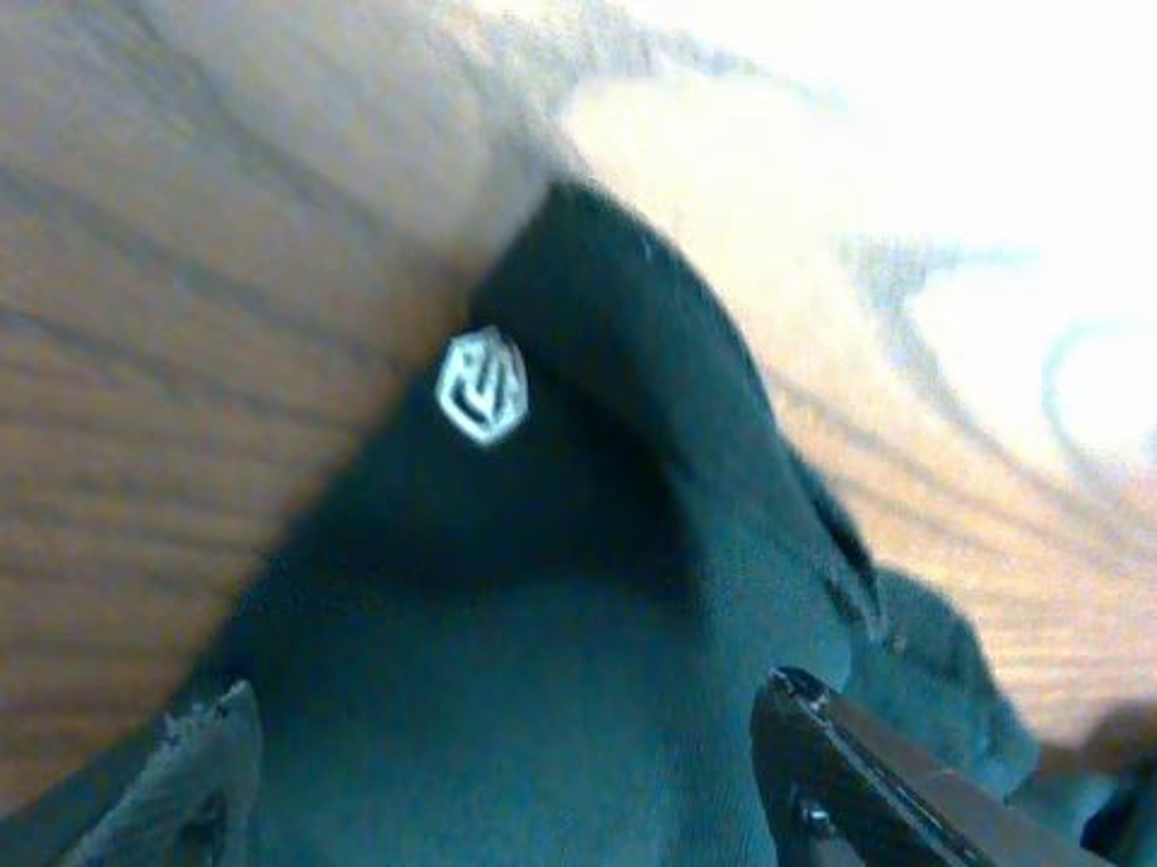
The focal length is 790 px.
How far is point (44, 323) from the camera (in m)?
0.089
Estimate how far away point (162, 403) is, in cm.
9.6
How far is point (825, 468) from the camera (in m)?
0.175
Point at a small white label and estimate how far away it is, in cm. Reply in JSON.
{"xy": [483, 381], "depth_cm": 12.0}
